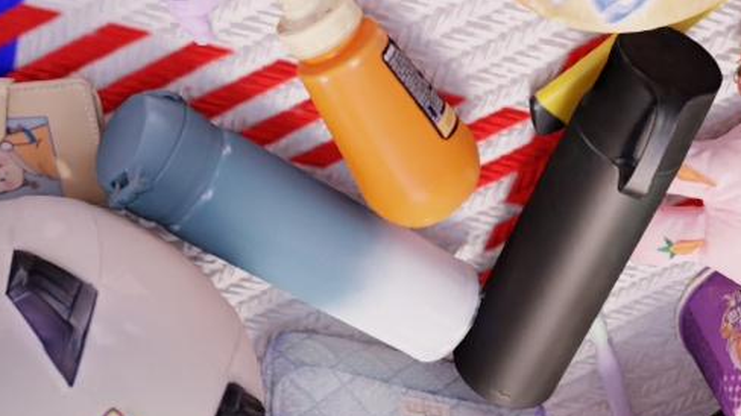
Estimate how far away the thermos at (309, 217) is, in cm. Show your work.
Edges: (103, 131), (474, 317)
Physical span across the view ≈ 22.3 cm
Span in the image = √((474 - 103)² + (317 - 131)²) = 415 px
Focal length ≈ 1390 px
Depth = focal length × physical span / span in the image = 1390 × 22.3 / 415 = 74.7 cm
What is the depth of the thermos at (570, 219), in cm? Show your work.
Edges: (681, 33), (491, 402)
Physical span across the view ≈ 22.8 cm
Span in the image = √((681 - 491)² + (402 - 33)²) = 415 px
Depth = focal length × physical span / span in the image = 1390 × 22.8 / 415 = 76.4 cm
